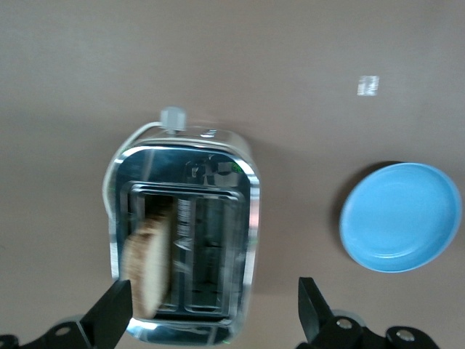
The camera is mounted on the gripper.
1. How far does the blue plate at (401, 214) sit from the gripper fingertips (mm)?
434 mm.
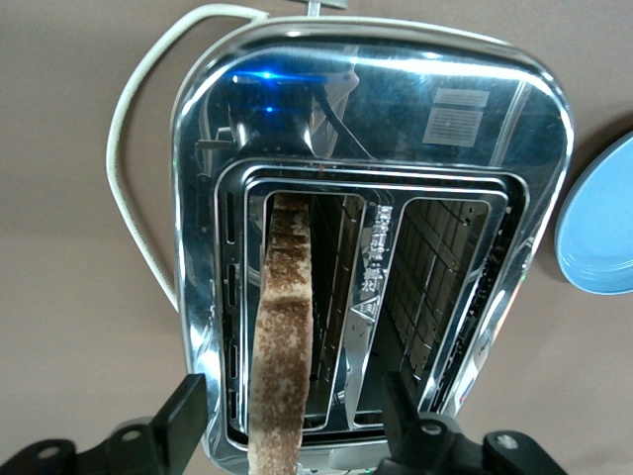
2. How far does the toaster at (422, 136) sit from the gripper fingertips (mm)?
113 mm.
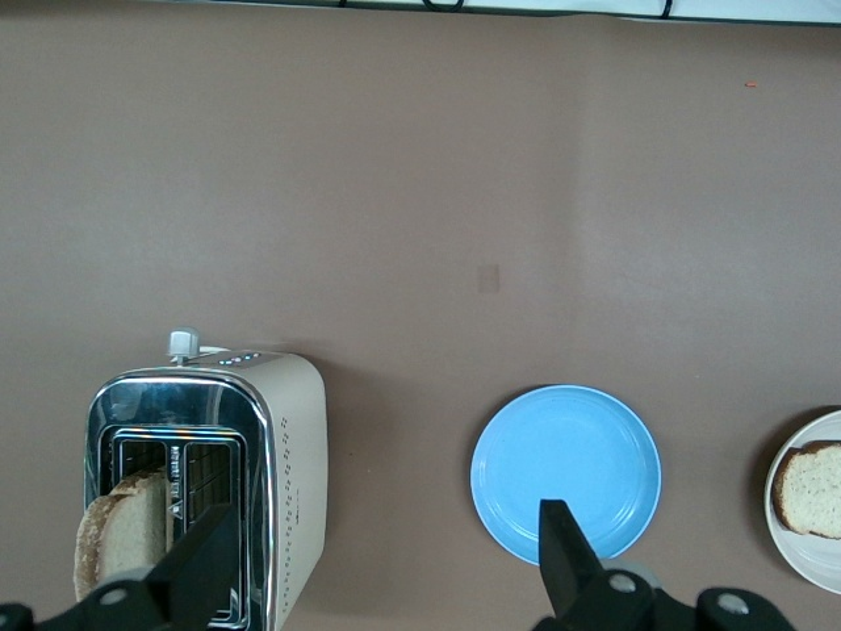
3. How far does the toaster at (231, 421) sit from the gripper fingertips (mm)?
261 mm.
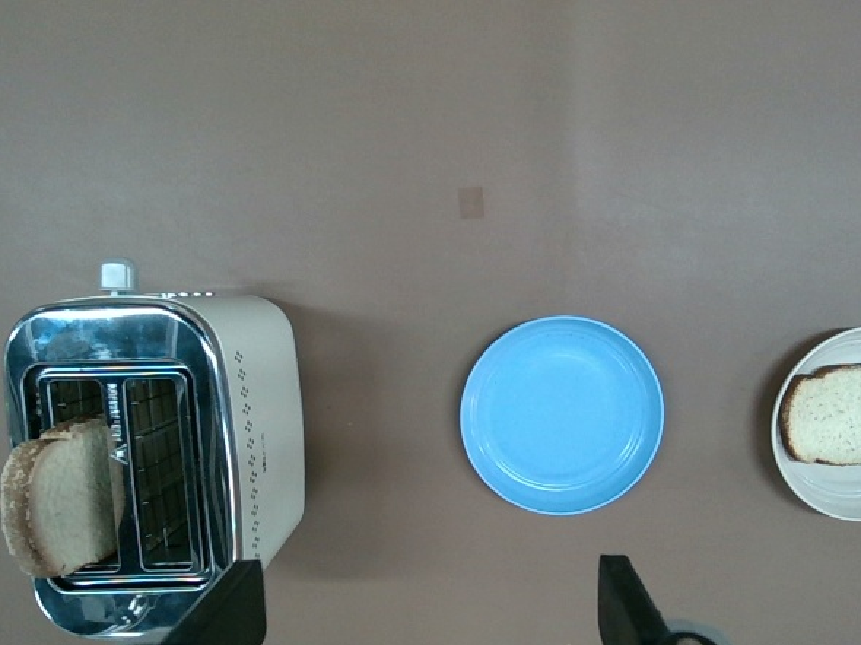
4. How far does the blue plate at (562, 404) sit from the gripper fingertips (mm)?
412 mm.
